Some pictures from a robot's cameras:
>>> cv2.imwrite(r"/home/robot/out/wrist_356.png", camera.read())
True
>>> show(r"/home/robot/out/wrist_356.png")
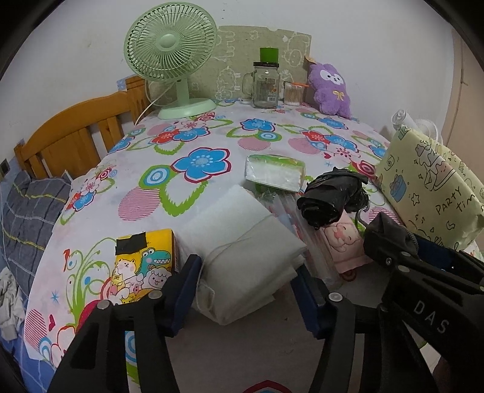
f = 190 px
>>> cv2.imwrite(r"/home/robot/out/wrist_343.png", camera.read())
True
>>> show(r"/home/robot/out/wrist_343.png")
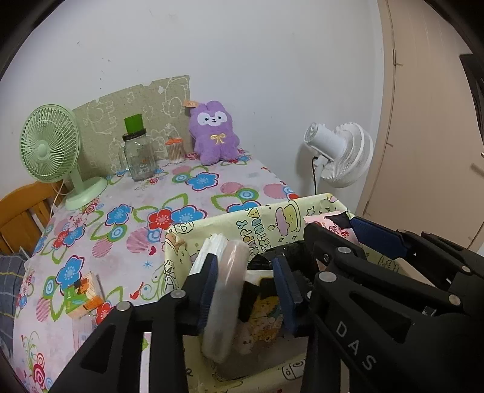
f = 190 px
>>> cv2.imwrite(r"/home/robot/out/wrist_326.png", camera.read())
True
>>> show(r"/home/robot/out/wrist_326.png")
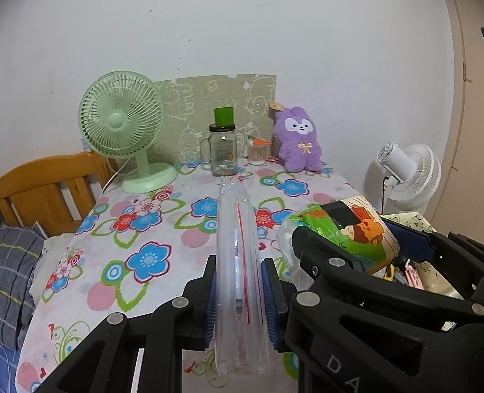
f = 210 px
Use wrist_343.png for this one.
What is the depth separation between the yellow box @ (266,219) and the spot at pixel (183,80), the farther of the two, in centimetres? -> 26.9
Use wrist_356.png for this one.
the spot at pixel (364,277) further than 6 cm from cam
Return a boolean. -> True
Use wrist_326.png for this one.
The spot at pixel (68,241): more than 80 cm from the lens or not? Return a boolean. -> False
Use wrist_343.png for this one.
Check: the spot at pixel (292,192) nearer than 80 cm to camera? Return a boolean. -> True
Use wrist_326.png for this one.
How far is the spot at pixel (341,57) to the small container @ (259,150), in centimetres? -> 46.5
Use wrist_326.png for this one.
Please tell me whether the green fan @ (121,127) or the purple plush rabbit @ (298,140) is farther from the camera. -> purple plush rabbit
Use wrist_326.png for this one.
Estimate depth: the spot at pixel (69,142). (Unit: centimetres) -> 57.1
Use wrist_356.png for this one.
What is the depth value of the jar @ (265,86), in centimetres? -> 41.8
